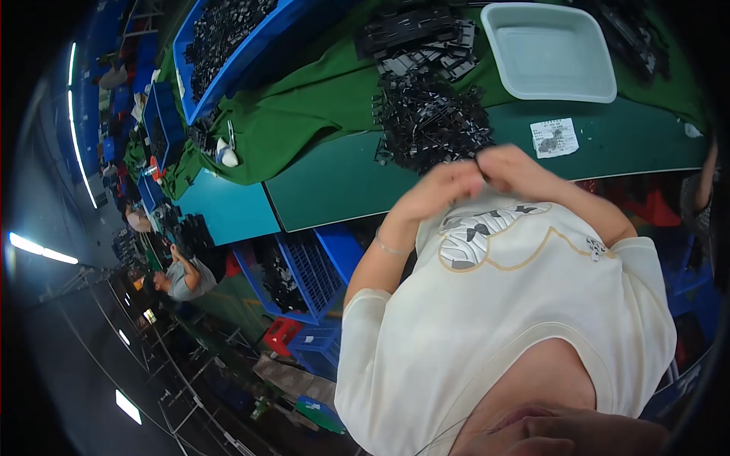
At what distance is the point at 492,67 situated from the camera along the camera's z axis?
11.43 inches

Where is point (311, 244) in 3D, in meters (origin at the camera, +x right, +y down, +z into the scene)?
(-0.396, 0.056, 1.569)

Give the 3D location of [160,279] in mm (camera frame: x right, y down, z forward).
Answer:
(-1621, 338, 1255)

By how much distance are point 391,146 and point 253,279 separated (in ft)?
5.768

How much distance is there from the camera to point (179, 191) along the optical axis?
102.2cm

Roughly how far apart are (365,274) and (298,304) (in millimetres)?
1516

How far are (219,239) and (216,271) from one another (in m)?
0.842

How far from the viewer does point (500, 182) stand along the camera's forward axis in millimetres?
225

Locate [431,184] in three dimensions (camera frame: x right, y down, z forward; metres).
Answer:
(0.071, -0.059, 0.258)

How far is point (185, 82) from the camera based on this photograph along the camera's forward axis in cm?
39.7

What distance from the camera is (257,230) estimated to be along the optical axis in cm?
98.7

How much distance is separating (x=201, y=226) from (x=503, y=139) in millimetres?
1311

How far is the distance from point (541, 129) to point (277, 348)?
2827mm

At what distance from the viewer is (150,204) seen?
1.219 m

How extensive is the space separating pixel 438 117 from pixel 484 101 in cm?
11.6

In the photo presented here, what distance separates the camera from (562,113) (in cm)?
27.8

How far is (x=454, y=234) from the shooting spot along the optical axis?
0.217 meters

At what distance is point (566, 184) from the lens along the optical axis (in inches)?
7.58
